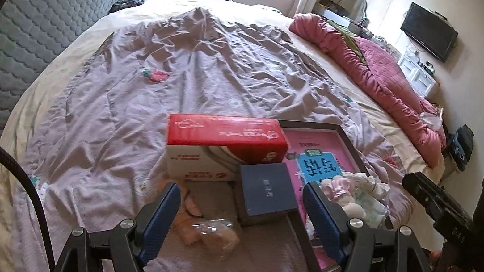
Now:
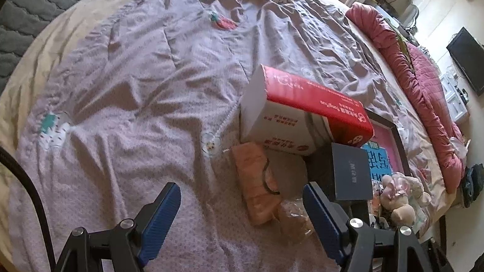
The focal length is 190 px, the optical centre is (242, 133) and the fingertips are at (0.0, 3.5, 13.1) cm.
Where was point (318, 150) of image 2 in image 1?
[236, 174]
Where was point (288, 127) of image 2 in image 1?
[194, 161]
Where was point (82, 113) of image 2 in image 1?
[54, 174]
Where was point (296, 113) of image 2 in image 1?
[195, 149]
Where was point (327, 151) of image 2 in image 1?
[239, 173]
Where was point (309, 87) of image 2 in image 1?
[209, 123]
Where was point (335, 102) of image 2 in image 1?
[238, 128]
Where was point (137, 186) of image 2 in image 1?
[95, 222]
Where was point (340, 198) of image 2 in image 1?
[252, 213]
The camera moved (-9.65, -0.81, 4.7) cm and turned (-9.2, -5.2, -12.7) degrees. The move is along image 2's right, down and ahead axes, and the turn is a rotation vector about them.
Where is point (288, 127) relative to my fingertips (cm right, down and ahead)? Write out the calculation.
Match in image 1: (194, 161)
Lens distortion: small
Without the rotation = (194, 161) rotated by (9.2, 5.2, 12.7) degrees = (211, 121)
Disparity in x = 211 - 288 = -77 px
Pixels from centre = 211 - 242 = -31 px
Depth = (focal length × move right - pixels from centre × move ahead) / disparity = (190 × (-9.65) - (-31) × 4.7) / (-77) = (-1833.5 - (-145.7)) / (-77) = -1687.8 / (-77) = 21.9 cm
Right of the camera = (x - centre x) × depth / focal length = (288 - 242) × 21.9 / 190 = 5.3 cm
Down from the camera = (y - centre y) × depth / focal length = (127 - 133) × 21.9 / 190 = -0.7 cm
From the fingertips = (right, down, depth) - fingertips = (5.3, -0.7, 21.9) - (0.0, 3.5, 13.1) = (5.3, -4.2, 8.8) cm
Would closing now pinch that exact spot? no
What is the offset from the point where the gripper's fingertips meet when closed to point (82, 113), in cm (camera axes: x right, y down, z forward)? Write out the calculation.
Match in image 1: (54, 174)
Lens distortion: too large to triangulate
Depth ≈ 17.7 cm
Right of the camera ≈ -20.5 cm
Down from the camera ≈ -2.6 cm
From the fingertips = (right, down, depth) - fingertips = (-20.5, -2.6, 17.7) - (0.0, 3.5, 13.1) = (-20.5, -6.1, 4.6) cm
Would closing now pinch that exact spot? no
